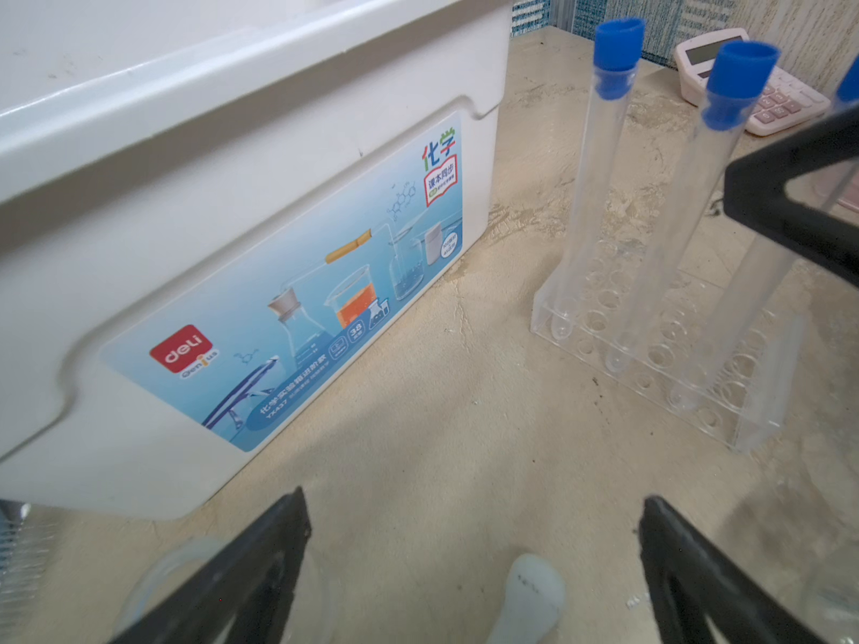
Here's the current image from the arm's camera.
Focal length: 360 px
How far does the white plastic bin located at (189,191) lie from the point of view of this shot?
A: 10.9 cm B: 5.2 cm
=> A
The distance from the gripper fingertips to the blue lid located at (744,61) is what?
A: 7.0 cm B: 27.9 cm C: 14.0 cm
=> C
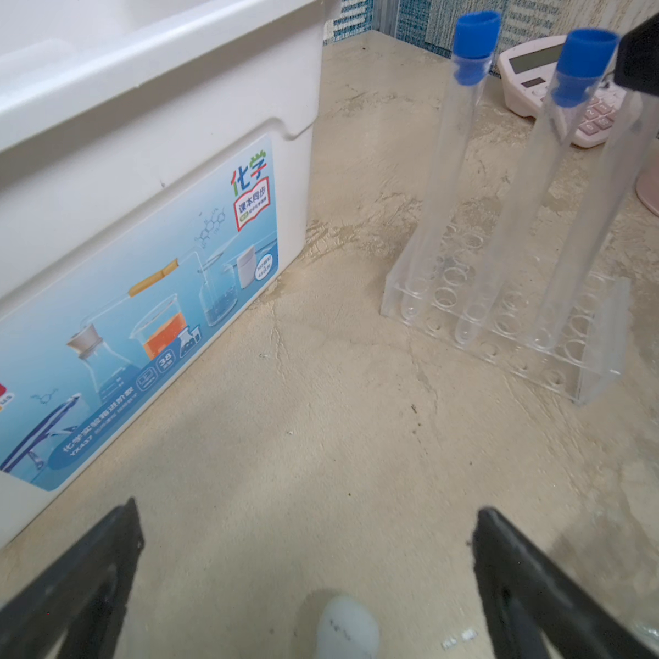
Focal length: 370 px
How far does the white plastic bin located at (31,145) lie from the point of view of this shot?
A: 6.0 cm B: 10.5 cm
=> B
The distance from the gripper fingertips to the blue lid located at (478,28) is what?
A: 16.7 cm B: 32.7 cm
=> A
